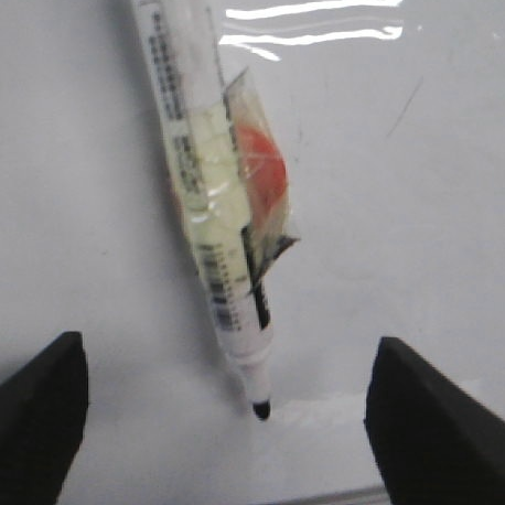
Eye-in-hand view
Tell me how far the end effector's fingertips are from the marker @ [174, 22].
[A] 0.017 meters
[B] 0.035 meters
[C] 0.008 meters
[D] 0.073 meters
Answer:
D
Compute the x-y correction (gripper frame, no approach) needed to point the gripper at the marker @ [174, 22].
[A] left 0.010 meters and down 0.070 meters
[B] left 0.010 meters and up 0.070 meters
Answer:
B
